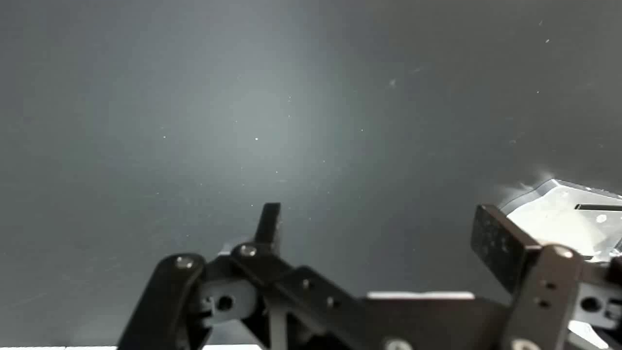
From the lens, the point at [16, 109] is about 44 cm away.
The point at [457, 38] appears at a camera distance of 43 cm.
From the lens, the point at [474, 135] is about 51 cm away.
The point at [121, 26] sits 40 cm from the camera.
